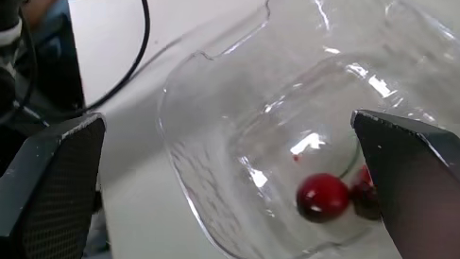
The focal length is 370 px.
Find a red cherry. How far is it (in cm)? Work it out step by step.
Pixel: (323, 197)
Edges: (297, 198), (349, 198)
Span in pixels = 349 − 297 = 52 px
True span ≈ 2.9 cm
Depth = focal length × true span ÷ span in pixels = 370 × 2.9 ÷ 52 = 20.6 cm
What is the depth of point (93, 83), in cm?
42.6
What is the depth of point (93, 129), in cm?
9.1
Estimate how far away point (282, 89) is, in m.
0.289
